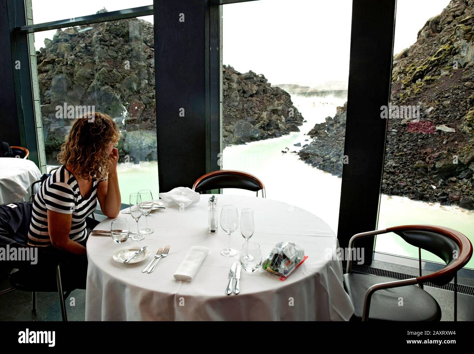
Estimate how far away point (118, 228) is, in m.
1.462
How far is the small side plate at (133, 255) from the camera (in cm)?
136.5
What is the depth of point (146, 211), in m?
1.705
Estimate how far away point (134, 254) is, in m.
1.362
